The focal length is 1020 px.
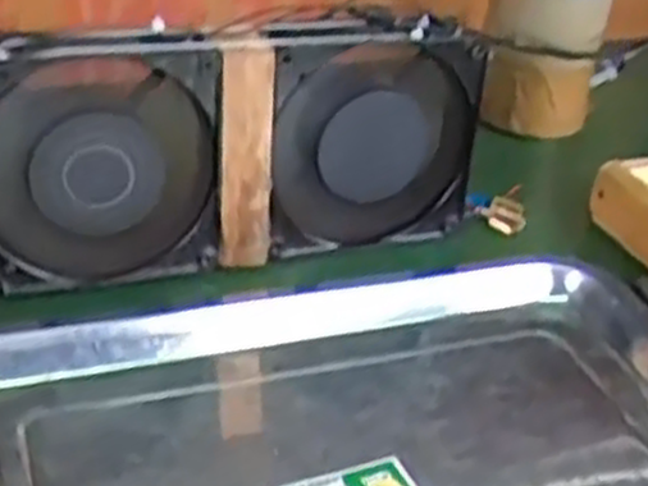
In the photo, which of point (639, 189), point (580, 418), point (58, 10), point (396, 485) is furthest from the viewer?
point (58, 10)

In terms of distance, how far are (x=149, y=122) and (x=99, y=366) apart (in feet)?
0.404

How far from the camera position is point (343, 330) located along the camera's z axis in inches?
20.15

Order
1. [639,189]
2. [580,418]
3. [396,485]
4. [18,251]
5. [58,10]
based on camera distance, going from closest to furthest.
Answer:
1. [396,485]
2. [580,418]
3. [18,251]
4. [639,189]
5. [58,10]

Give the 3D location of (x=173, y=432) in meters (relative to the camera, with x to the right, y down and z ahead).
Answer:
(-0.065, 0.082, 0.441)

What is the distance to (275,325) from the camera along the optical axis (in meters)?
0.504

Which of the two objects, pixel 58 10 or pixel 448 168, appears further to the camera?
pixel 58 10

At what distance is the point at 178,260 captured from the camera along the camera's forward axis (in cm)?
54.3

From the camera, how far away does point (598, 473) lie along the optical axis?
0.424 metres

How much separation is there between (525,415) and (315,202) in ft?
0.578

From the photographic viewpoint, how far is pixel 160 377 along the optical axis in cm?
47.7

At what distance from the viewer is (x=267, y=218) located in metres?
0.545

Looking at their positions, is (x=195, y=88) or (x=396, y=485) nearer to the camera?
(x=396, y=485)

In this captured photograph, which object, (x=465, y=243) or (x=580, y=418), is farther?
(x=465, y=243)

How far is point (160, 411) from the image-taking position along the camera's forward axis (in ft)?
1.494

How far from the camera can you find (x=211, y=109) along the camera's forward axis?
1.669 ft

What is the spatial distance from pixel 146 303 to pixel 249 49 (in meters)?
0.147

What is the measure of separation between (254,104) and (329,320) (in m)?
0.113

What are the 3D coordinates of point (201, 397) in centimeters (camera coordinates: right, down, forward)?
(-5.6, 7.0, 46.6)

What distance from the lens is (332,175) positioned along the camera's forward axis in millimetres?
560

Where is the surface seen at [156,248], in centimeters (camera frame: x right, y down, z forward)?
(-8.6, 0.3, 53.5)

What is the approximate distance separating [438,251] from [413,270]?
0.019 metres

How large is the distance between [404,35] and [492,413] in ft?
0.664
